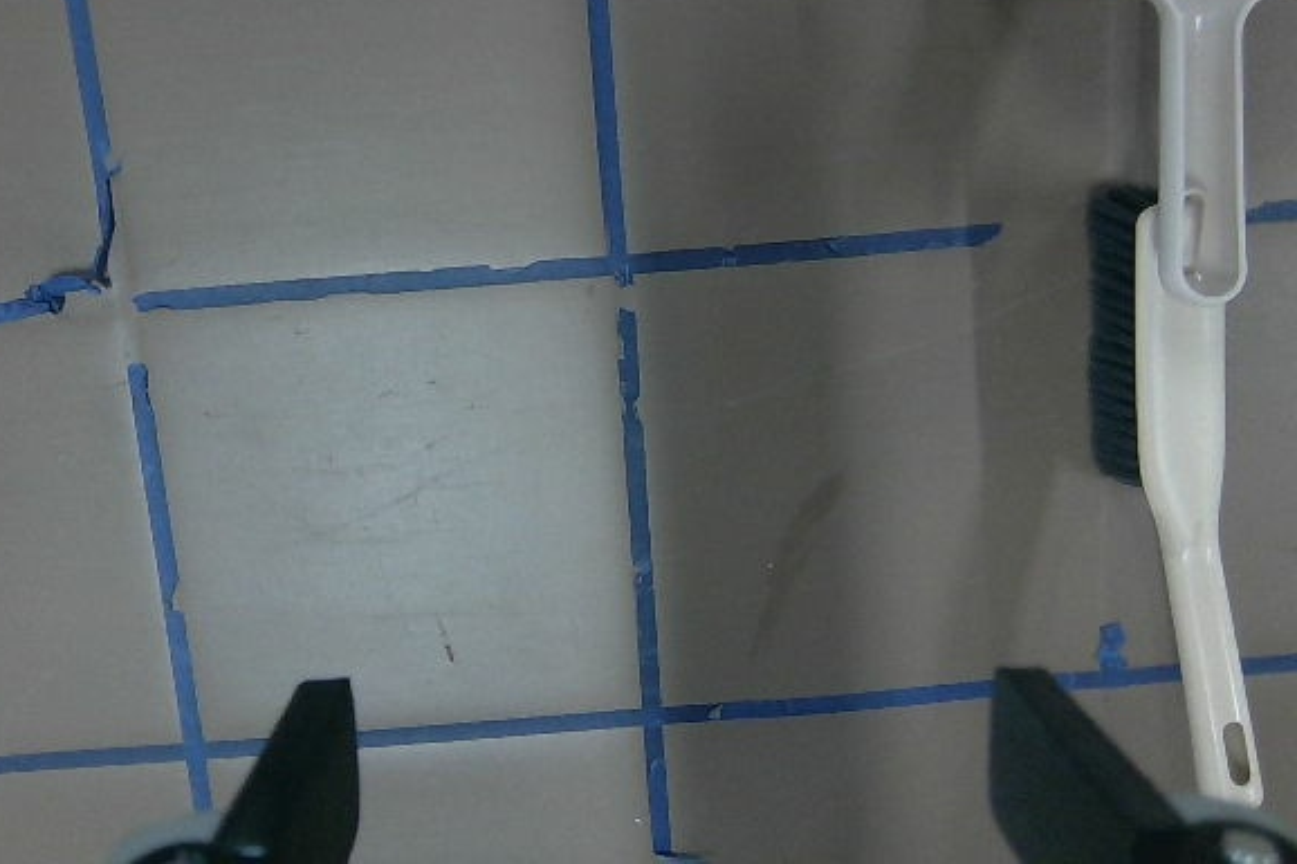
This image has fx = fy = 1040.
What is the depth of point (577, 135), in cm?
49.2
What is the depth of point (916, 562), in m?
0.532
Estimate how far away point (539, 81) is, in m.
0.488
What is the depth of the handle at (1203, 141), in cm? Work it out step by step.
Actual span ≈ 12.3 cm
Opposite edges: (1203, 1), (1203, 301)
Span in pixels = 301 - 1 = 300 px
Depth = focal length * actual span / span in pixels = 1040 * 12.3 / 300 = 42.6 cm
